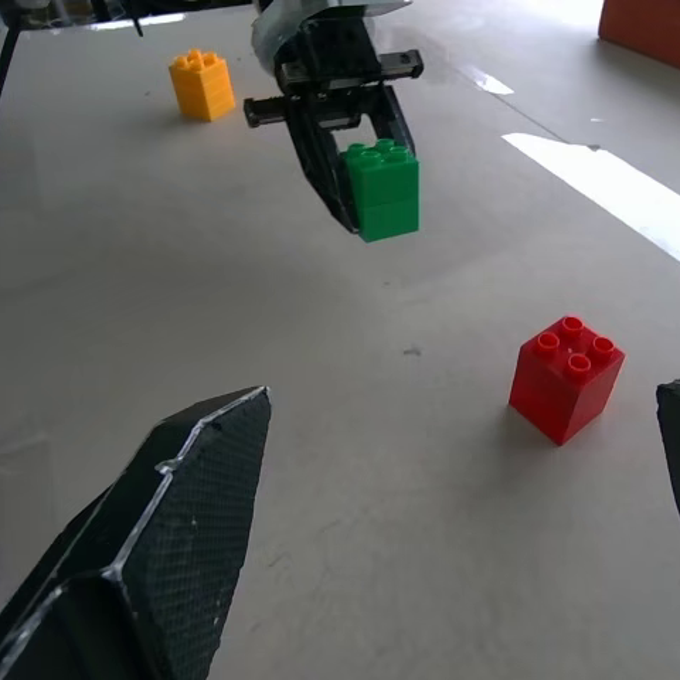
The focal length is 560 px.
true width of the yellow cube	4cm
the yellow cube range from camera	41cm
